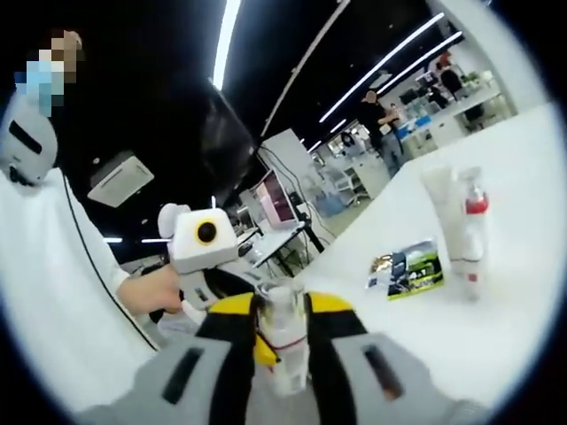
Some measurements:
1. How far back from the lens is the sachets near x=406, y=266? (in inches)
12.3in.
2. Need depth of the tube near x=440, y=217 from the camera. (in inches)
Somewhere near 7.7in.
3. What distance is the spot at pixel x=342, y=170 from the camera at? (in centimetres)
Roughly 329.7cm.
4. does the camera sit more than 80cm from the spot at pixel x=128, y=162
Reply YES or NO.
YES
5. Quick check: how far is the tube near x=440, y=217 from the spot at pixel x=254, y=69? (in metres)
Estimated: 3.036m.
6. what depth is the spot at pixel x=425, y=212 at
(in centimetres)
Maybe 41.9cm.
